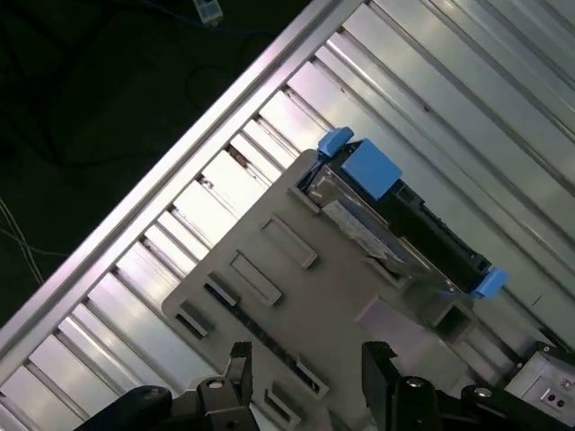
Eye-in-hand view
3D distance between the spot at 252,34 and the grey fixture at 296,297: 1.12 meters
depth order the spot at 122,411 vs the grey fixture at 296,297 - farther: the grey fixture at 296,297
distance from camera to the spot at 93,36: 1.19 meters
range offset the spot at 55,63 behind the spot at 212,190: 0.84 meters
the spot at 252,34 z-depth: 1.19 meters
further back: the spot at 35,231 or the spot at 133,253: the spot at 35,231
